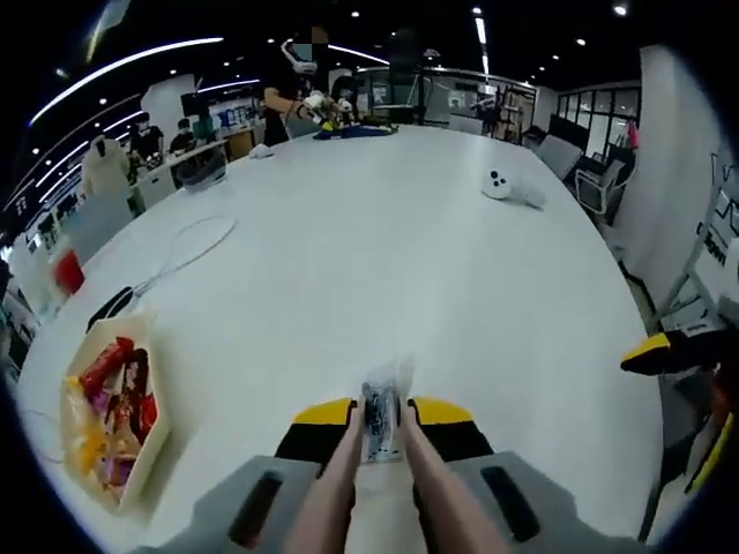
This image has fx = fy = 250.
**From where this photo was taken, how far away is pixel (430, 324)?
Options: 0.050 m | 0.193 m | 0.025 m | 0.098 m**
0.193 m

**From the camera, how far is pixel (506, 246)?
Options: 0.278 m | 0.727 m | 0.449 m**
0.278 m

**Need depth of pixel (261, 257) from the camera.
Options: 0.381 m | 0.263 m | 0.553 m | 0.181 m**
0.263 m

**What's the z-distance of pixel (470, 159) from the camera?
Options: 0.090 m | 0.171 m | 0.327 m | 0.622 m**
0.622 m

